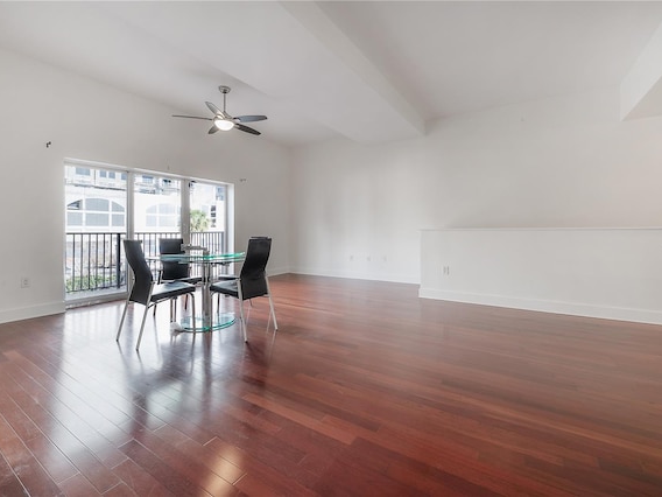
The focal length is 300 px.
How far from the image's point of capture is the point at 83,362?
7.73 feet

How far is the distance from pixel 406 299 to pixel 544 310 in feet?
5.82

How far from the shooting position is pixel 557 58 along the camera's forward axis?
3.55 meters

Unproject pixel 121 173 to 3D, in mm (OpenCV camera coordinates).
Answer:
(-3263, -1173, 4676)

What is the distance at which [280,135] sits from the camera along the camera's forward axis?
21.6 feet

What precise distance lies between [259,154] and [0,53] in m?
3.93

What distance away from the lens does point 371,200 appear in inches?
252

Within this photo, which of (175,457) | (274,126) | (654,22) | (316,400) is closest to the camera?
(175,457)

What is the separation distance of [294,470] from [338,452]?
0.22 meters

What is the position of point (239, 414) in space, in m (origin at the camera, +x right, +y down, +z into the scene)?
(-0.51, 0.93, 1.68)

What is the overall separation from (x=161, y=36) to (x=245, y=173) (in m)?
3.76

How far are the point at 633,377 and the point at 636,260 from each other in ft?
6.81

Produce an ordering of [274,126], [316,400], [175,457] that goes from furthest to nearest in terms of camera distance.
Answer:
1. [274,126]
2. [316,400]
3. [175,457]

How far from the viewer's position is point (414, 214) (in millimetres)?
5877

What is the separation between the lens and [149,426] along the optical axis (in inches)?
62.3

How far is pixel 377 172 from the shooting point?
6301mm

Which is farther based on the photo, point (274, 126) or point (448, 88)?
point (274, 126)

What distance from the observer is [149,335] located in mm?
2999

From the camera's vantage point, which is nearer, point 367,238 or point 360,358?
point 360,358

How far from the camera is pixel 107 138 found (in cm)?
429

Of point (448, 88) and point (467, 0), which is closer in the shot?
point (467, 0)

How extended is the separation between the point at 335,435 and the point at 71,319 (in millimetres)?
3743

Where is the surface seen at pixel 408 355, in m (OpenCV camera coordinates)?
(0.65, 0.89, 2.50)
